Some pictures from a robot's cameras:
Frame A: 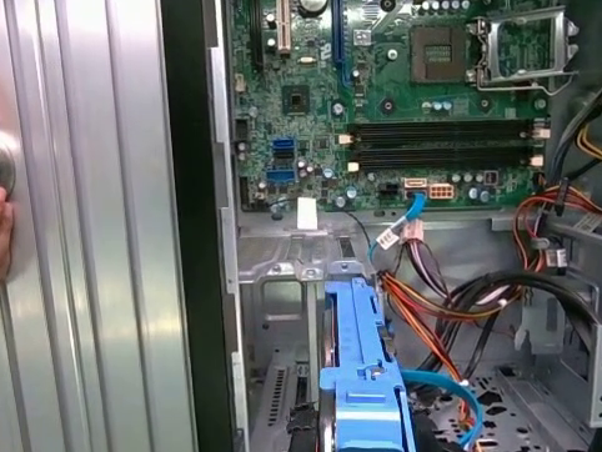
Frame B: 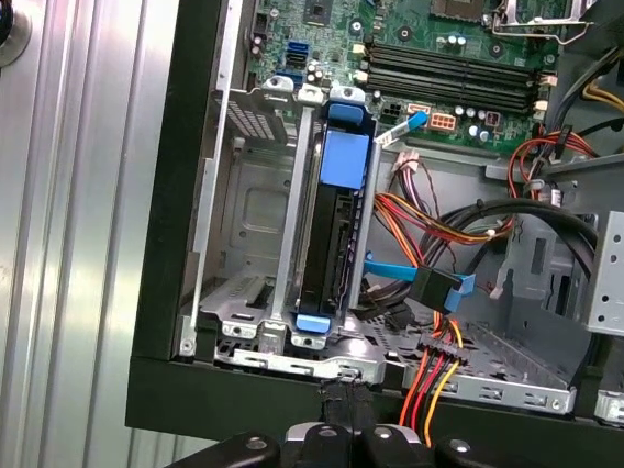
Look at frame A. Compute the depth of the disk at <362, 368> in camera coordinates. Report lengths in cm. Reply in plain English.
Maybe 15.0 cm.
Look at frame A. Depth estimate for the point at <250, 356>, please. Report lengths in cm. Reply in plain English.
About 42.9 cm.
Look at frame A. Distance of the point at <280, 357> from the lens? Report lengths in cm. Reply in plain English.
Looks like 42.8 cm.
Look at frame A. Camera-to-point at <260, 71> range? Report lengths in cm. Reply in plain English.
I'd estimate 38.2 cm.
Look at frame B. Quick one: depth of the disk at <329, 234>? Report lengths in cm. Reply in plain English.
22.3 cm or so.
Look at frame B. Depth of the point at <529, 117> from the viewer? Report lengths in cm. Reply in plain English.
Close to 35.7 cm.
